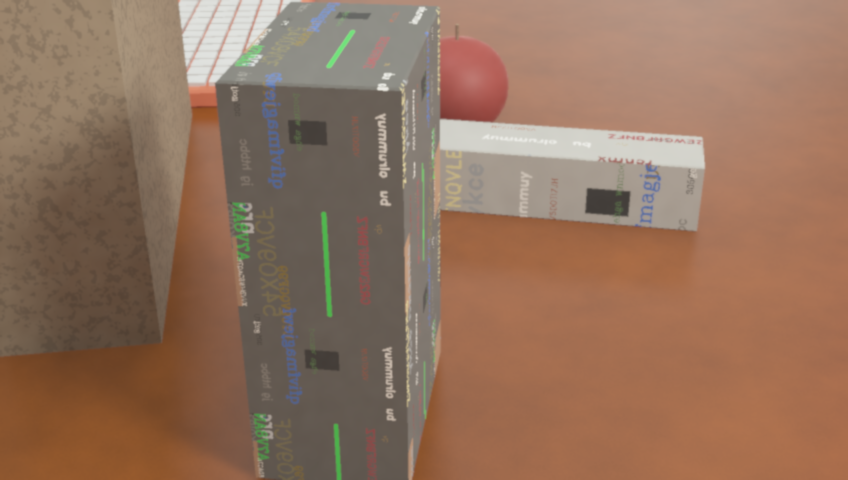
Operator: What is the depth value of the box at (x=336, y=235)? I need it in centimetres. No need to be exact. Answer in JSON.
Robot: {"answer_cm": 36}
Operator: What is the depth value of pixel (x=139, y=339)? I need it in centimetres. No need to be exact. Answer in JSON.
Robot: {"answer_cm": 50}
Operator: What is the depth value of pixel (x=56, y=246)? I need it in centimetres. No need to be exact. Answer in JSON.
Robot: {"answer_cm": 47}
